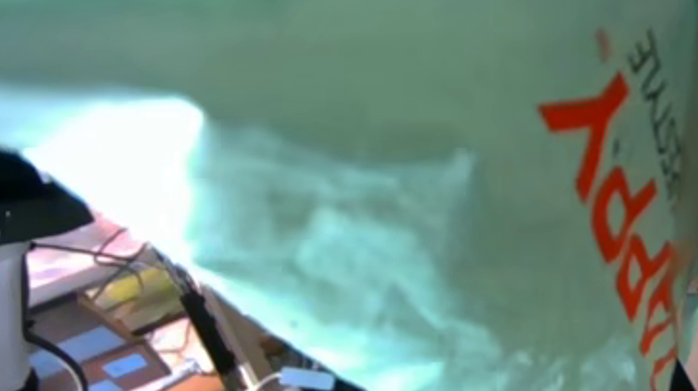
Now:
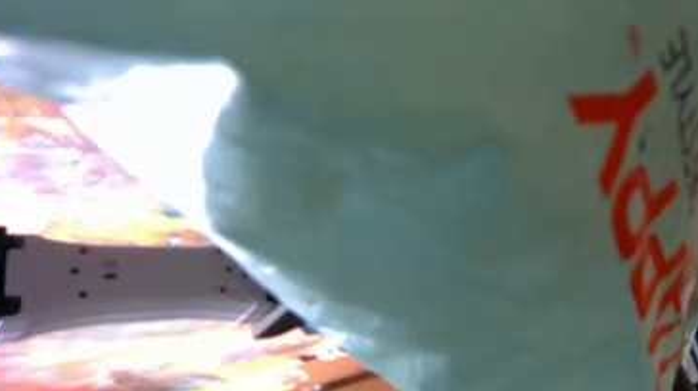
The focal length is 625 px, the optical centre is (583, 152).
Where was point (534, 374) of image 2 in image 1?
moved
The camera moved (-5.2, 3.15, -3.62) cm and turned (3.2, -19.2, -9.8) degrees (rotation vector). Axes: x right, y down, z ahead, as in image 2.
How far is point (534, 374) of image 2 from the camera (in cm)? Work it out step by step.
In image 1: it moved, so can't triangulate
Depth by eye ≈ 6.3 cm
